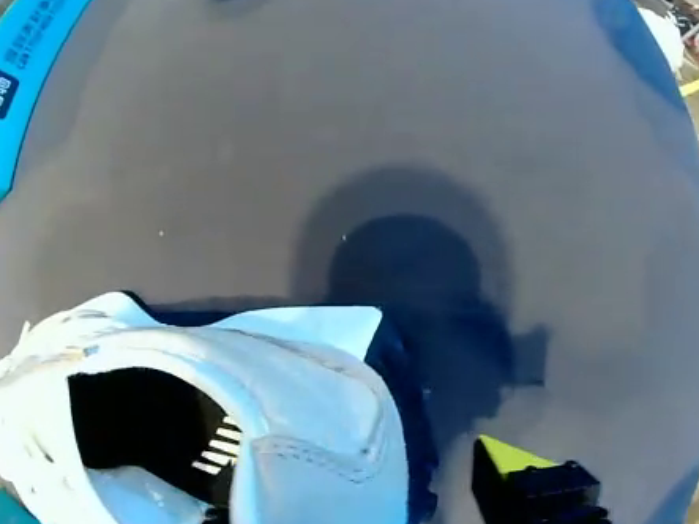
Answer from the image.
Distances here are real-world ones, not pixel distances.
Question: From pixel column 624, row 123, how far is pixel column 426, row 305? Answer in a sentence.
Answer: The estimated distance from pixel column 426, row 305 to pixel column 624, row 123 is 6.7 in.

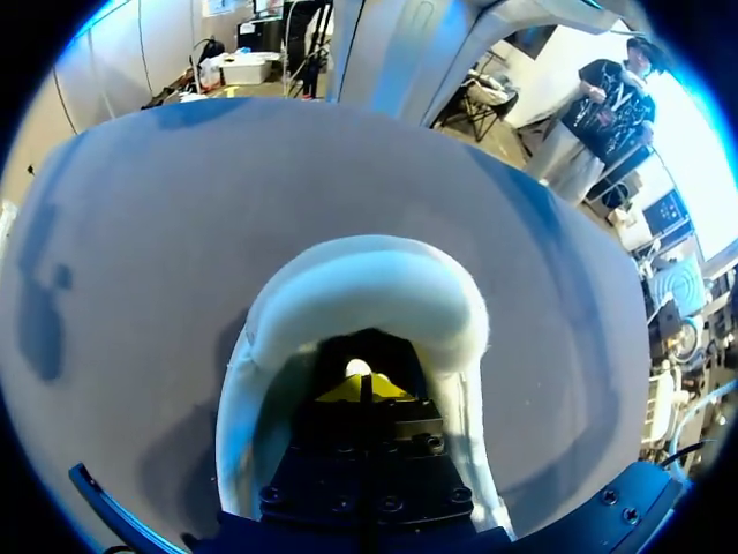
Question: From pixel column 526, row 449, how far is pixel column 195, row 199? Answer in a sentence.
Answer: The estimated distance from pixel column 195, row 199 to pixel column 526, row 449 is 13.9 in.

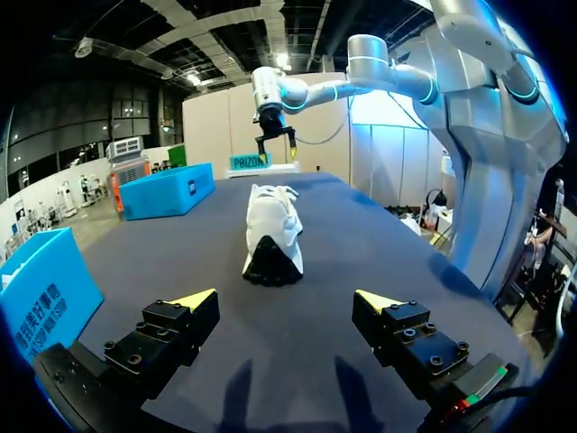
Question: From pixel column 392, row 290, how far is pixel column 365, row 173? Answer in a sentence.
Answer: The estimated distance from pixel column 365, row 173 to pixel column 392, row 290 is 91.5 in.

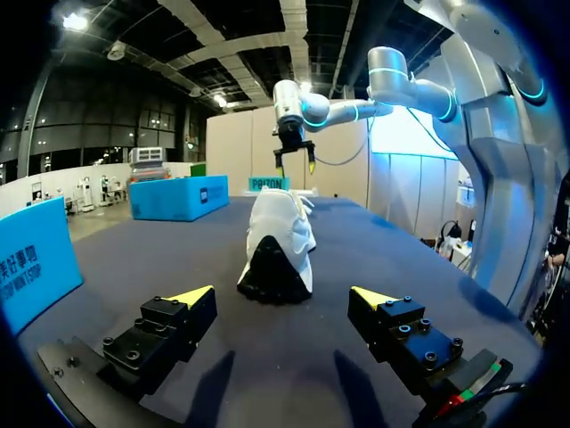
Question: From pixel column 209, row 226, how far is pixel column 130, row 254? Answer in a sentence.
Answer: The estimated distance from pixel column 130, row 254 to pixel column 209, row 226 is 9.9 in.

